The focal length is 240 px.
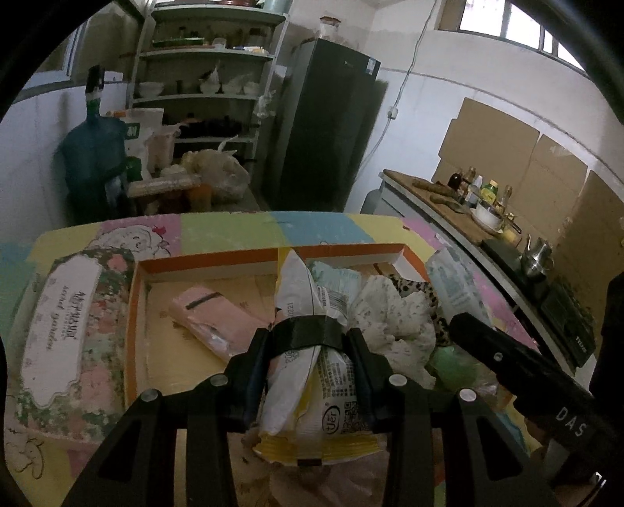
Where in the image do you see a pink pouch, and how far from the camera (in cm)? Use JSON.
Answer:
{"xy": [213, 318], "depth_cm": 15.8}

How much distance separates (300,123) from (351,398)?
68.79 inches

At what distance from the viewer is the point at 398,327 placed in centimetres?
15.6

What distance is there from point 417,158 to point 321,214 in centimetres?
147.8

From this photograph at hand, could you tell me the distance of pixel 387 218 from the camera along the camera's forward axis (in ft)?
1.391

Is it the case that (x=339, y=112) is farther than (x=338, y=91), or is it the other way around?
(x=339, y=112)

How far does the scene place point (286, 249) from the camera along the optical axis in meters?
0.137

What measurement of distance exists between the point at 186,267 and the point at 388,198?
107.7cm

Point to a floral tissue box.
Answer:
(66, 332)

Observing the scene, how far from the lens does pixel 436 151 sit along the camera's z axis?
4.188 feet

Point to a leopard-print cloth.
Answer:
(415, 287)

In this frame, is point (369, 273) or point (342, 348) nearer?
point (342, 348)

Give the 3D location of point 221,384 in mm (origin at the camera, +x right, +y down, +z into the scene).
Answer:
(-31, 40, 74)

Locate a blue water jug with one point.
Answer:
(94, 156)

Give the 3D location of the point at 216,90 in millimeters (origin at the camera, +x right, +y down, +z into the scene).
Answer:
(-637, -1240, 1187)

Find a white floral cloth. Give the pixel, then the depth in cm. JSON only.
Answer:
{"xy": [390, 312], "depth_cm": 16.1}

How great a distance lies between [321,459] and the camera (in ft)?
0.237

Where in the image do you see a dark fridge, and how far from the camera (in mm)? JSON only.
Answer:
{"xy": [332, 125], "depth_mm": 1535}

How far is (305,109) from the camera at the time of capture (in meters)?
1.379

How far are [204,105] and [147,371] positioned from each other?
1916 mm

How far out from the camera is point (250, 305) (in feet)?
0.644

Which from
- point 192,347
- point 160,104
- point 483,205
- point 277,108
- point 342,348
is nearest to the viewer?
point 342,348

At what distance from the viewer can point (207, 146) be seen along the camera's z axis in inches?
56.56
